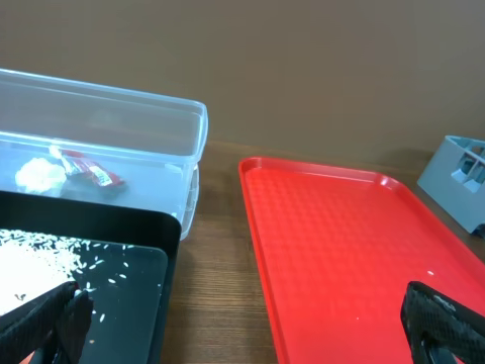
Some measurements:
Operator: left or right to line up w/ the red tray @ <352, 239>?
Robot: right
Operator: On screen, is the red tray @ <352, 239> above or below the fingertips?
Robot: above
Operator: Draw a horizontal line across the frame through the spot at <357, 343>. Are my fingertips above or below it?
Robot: above
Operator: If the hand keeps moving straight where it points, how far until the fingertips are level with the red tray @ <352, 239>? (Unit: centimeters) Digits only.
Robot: 27.8
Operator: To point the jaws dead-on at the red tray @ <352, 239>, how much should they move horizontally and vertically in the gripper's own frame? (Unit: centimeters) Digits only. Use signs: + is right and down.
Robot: 13.7, 17.9
